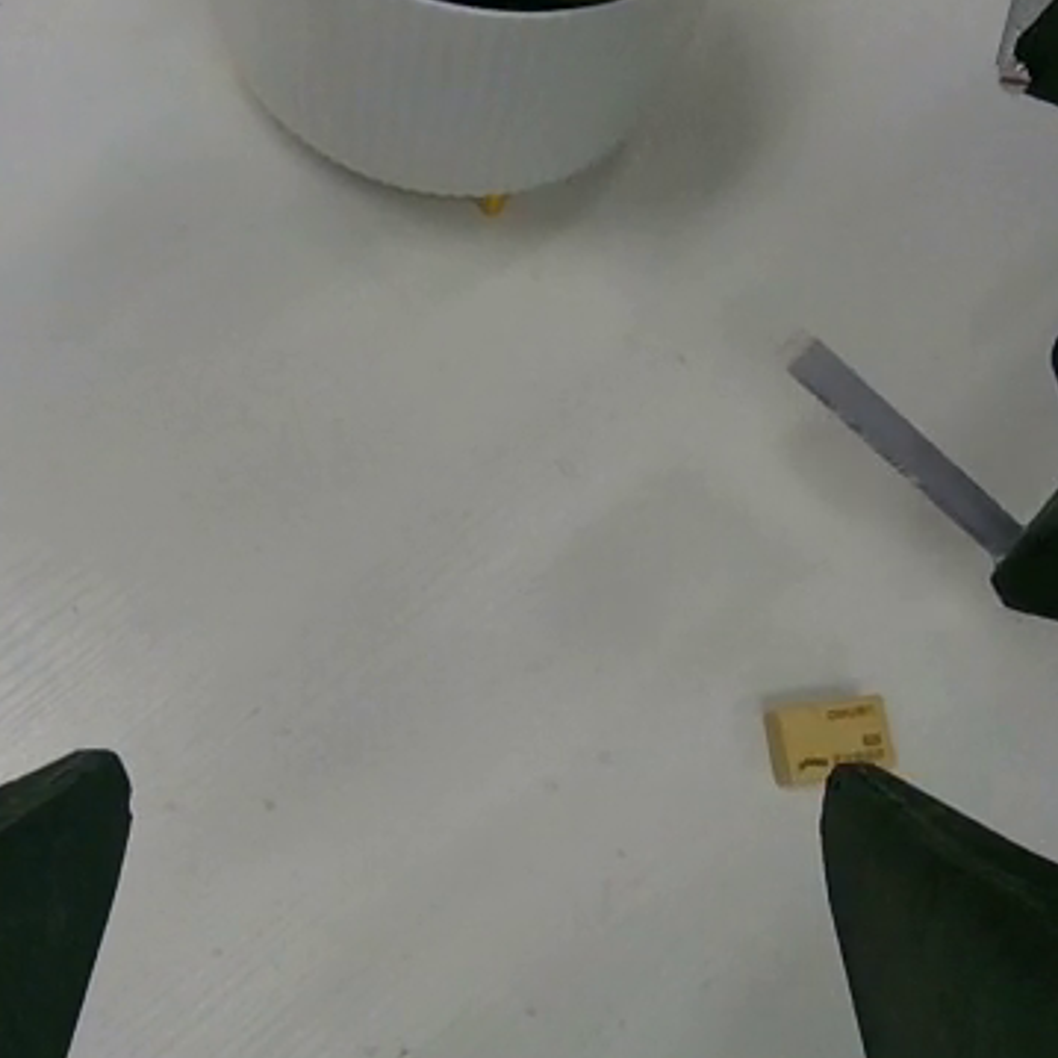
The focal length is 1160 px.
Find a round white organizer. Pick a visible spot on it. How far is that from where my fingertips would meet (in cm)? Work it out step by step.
Where the fingertips would meet: pixel (467, 780), depth: about 14.9 cm
Round white organizer: pixel (467, 86), depth: about 28.5 cm
Ahead = object depth - fingertip depth = 28.5 - 14.9 = 13.6 cm
Right of the fingertips: about -0.5 cm
Down from the fingertips: about -15.7 cm
Distance = sqrt(ahead^2 + right^2 + down^2) = sqrt(13.6^2 + (-0.5)^2 + (-15.7)^2) = 20.8 cm
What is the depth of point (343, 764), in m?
0.31
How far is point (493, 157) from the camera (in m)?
0.32
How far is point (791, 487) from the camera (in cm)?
35.3
